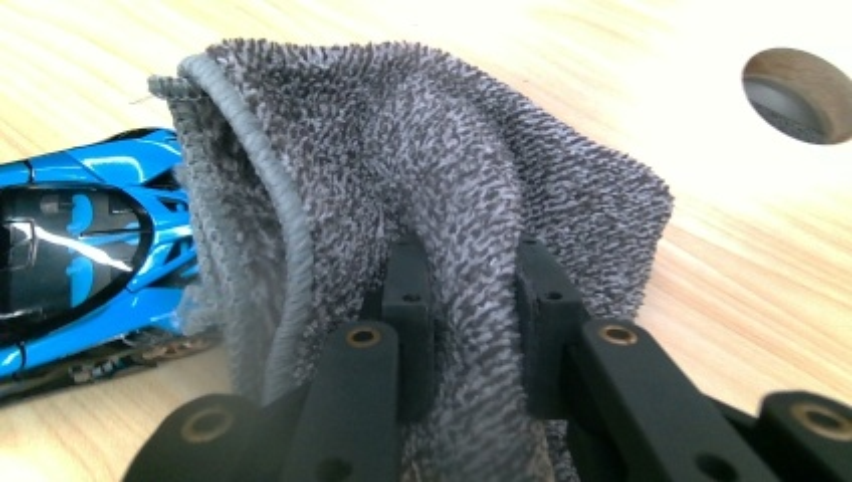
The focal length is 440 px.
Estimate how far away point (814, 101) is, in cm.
19.0
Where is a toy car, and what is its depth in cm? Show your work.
Location: (99, 266)
Endpoints: (69, 148), (106, 376)
Size in pixels = √((106 − 69)² + (376 − 148)²) = 231 px
Actual size ≈ 6.5 cm
Depth = focal length × actual size ÷ size in pixels = 440 × 6.5 ÷ 231 = 12.4 cm
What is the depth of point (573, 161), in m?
0.106
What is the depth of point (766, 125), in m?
0.171
